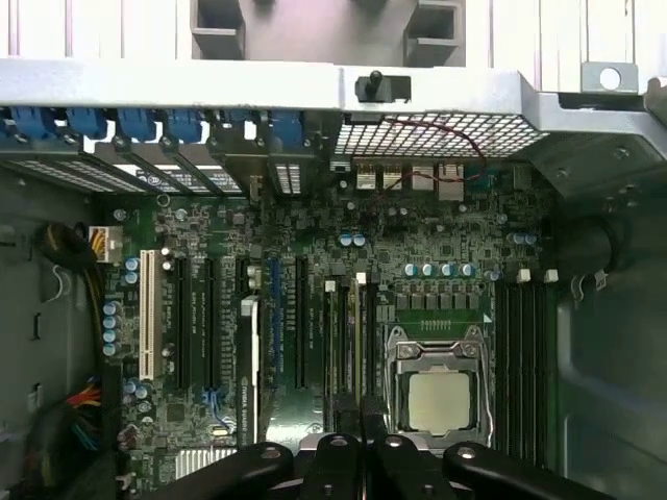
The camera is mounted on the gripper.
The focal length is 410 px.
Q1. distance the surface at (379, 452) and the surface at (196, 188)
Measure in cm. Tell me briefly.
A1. Straight line: 20.8 cm.

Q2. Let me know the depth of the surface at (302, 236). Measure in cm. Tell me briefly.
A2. Looks like 29.2 cm.

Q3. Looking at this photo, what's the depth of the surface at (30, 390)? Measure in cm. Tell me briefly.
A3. Somewhere near 21.8 cm.

